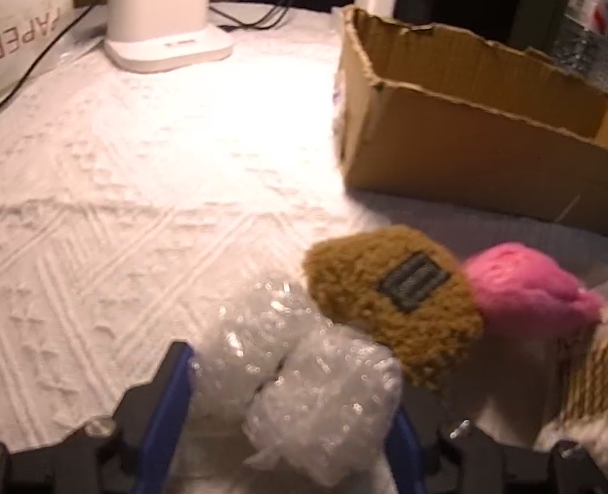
Question: what depth is the point at x=101, y=129 at
(Unit: millimeters) A rough figure will do. Tell me briefly.
Answer: 214mm or so.

Question: The point at x=478, y=319 from the point at x=504, y=453, distance, in millimeters? A rough figure will do. Tell me briefly.
Answer: Close to 69mm.

Question: How far is the point at x=101, y=129 to the point at x=96, y=355, in millimeters? A rough figure will do. Tell me briefly.
Answer: 149mm

Question: how far behind the point at x=478, y=319, depth-wise, is the point at x=306, y=182, in millimeters? A rough figure will do. Tell me briefly.
Answer: Estimated 78mm.

Question: Depth of the point at x=231, y=241 from the viewer, in millimeters? A rough figure will do. Tell me briefly.
Answer: Depth: 176mm.

Question: Tell me how far it is between the point at x=576, y=280 and the point at x=306, y=182. (Unit: millimeters) A rough figure will do. Tell me briefly.
Answer: It comes to 141mm.

Question: Camera-wise, the point at x=504, y=453 or the point at x=96, y=355, which is closer? Tell me briefly.
Answer: The point at x=504, y=453 is the nearer one.

